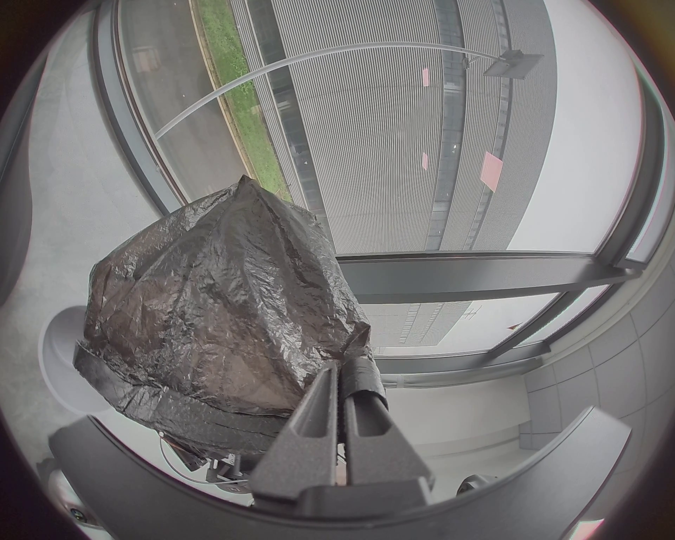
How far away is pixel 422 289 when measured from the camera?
0.561 meters

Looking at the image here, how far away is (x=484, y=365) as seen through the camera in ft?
5.737

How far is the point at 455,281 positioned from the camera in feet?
1.854

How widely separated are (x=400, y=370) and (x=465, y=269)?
162.8 centimetres

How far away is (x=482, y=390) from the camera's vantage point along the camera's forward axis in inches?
72.94

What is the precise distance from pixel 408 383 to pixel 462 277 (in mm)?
1894

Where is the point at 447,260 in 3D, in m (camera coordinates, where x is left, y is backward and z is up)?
(-0.413, -0.618, 0.041)

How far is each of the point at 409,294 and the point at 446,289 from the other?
0.136 meters

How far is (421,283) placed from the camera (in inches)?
22.59

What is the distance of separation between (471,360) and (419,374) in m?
0.727

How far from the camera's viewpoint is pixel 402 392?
1.913m

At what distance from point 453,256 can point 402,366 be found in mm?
1625

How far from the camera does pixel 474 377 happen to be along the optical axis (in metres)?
1.866

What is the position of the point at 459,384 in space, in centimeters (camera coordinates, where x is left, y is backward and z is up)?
(-167.9, -195.7, -155.2)

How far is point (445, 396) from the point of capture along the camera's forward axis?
1862 millimetres

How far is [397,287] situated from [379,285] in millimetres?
60

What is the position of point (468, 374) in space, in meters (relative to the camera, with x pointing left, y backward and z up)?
(-1.664, -1.816, -1.310)

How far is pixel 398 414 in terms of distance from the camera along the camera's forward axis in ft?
5.607
